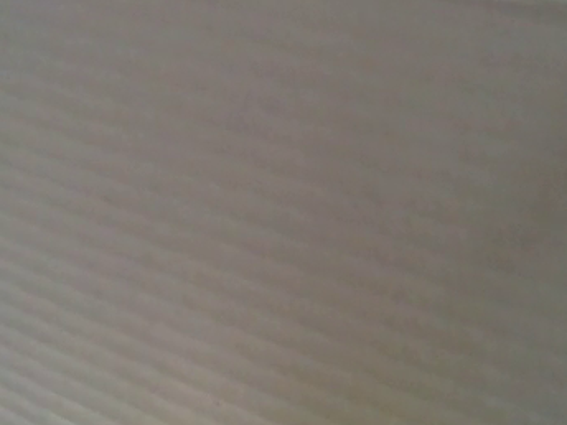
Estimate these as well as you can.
Q1. From the camera, how far is point <554, 264>? Use metres. Number only.
A1. 0.098

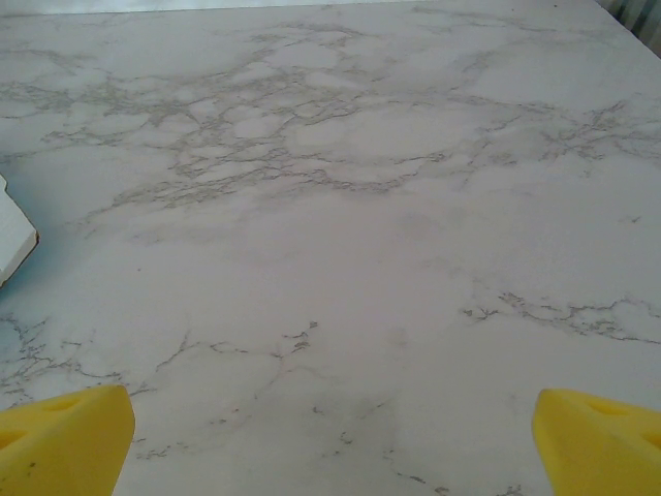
Q2. From the camera, how far is point <60, 393>? Use metres. Number only.
A2. 0.156

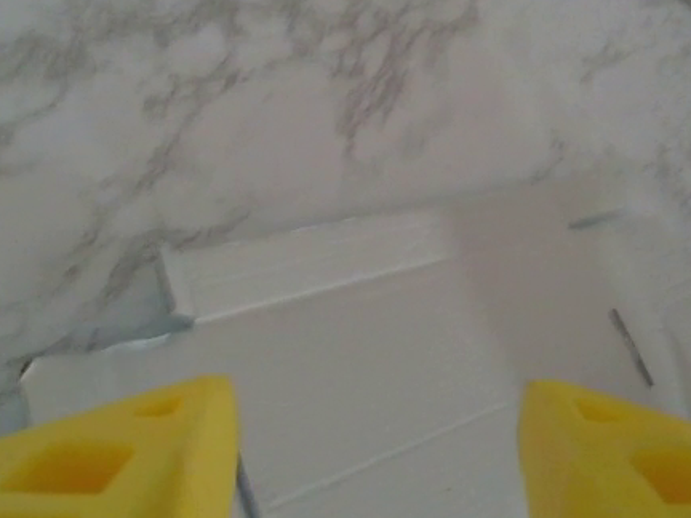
Q3. From the camera, how far is point <595, 515>? Use metres. Number only.
A3. 0.066

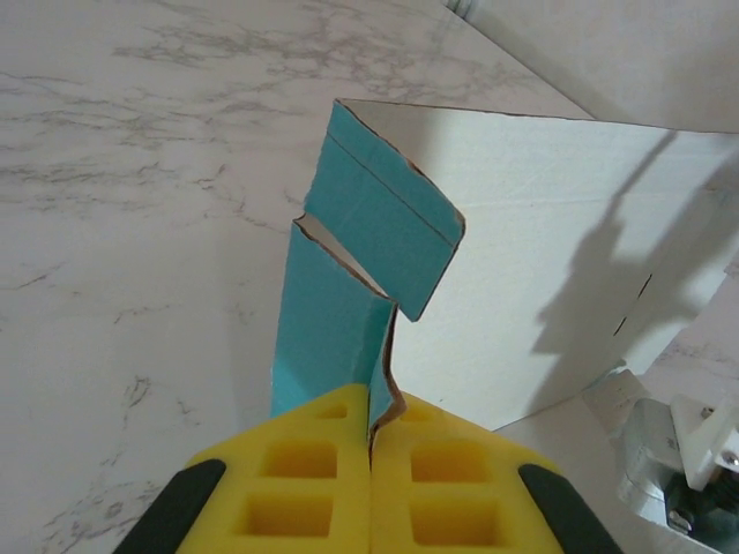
Q4. From the camera, how far is point <273, 88>? Use metres. Number only.
A4. 0.374

